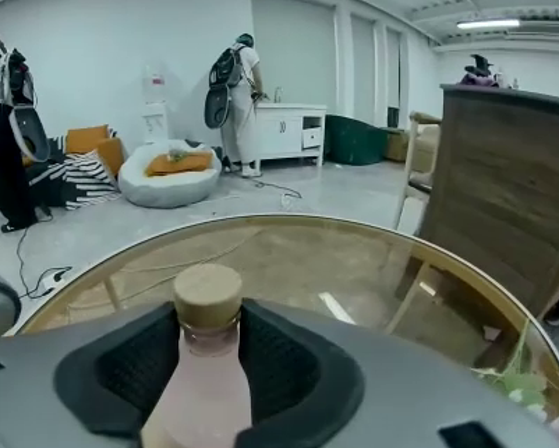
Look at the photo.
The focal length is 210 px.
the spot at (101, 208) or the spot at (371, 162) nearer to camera Closer: the spot at (101, 208)
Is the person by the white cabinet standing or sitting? The person by the white cabinet is standing.
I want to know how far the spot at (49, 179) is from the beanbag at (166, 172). 1.23 metres
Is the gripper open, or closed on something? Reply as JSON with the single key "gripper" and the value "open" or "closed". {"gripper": "closed"}
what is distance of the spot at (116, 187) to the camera It's 1.57 metres away.
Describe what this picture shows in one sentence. A gripper holds a bottle with a tan cap near a round glass table, in a white-walled room with cushions, a white cabinet and people wearing backpack-like gear.
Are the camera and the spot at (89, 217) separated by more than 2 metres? no
